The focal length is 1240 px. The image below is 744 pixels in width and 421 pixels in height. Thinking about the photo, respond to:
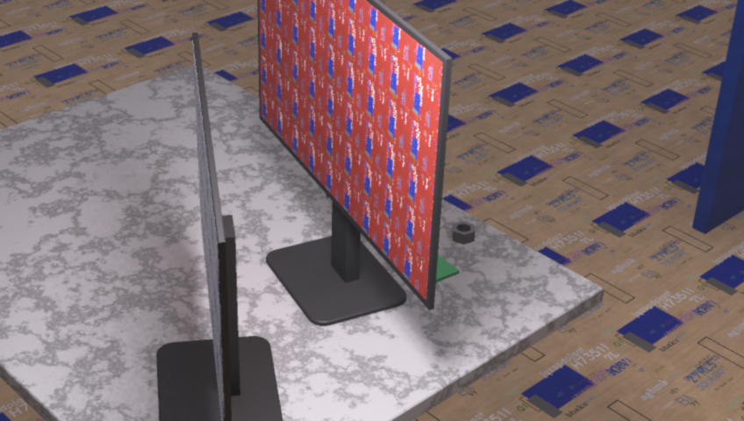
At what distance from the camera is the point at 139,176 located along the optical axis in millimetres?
2300

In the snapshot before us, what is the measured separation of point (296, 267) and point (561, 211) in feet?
5.580

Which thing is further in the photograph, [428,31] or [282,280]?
[428,31]

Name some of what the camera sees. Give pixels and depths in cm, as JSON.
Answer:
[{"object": "monitor", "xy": [357, 148], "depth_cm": 183.0}]

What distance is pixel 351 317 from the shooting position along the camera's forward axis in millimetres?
1945

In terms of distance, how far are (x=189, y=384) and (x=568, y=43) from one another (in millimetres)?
3121

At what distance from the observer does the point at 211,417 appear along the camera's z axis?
1731 mm

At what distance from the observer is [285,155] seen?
93.88 inches

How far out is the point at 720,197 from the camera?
137.57 inches

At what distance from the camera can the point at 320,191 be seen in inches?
89.60

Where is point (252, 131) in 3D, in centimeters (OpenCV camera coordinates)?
(-23.7, -15.7, 246.4)

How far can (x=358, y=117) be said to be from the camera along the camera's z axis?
1.803 meters

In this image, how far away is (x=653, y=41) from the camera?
183.35 inches

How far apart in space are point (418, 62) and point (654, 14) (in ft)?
11.472

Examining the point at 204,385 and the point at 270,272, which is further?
the point at 270,272

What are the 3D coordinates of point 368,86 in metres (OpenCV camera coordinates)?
(-0.006, -0.174, 1.750)

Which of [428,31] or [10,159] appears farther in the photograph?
[428,31]

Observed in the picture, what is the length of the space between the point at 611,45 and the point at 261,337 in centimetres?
303.5
